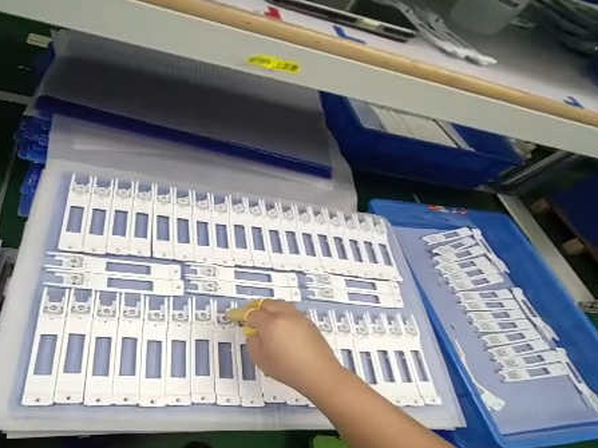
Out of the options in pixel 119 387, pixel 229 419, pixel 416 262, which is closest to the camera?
pixel 119 387

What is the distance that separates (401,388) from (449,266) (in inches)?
19.05

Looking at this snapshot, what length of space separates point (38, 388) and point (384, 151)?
116.7cm

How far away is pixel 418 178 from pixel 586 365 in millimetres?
740

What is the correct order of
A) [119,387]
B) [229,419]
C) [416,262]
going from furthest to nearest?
[416,262] > [229,419] > [119,387]

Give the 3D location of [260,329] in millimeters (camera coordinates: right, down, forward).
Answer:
(-34, 126, 371)

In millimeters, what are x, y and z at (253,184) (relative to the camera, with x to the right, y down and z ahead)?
(-73, -79, 665)

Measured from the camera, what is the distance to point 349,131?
3.964 feet

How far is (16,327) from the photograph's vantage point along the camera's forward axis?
327 mm

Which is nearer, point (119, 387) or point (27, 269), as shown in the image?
point (119, 387)

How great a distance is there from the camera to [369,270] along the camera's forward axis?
0.61 metres

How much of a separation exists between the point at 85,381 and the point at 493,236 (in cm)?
96.3

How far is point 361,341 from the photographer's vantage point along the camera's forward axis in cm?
51.3

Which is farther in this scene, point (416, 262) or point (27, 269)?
point (416, 262)

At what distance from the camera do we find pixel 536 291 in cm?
99.4

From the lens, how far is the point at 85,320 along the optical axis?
35.7 cm

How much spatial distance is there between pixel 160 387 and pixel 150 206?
0.28m

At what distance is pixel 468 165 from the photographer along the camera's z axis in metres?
1.47

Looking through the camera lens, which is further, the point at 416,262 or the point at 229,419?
the point at 416,262

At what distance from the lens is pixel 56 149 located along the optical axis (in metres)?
0.53

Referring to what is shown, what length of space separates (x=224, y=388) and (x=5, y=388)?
0.20 meters

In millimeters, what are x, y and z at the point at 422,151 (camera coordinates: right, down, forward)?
(325, -257, 1372)

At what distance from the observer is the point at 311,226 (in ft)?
2.03
